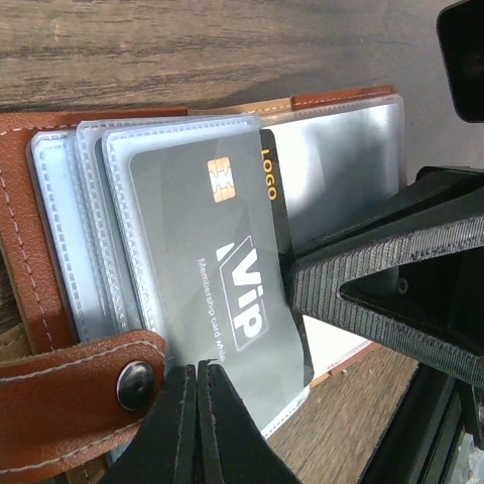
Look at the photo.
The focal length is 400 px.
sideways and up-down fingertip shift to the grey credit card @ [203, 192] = 0 cm to the right / 4 cm up
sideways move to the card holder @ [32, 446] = 3 cm to the left
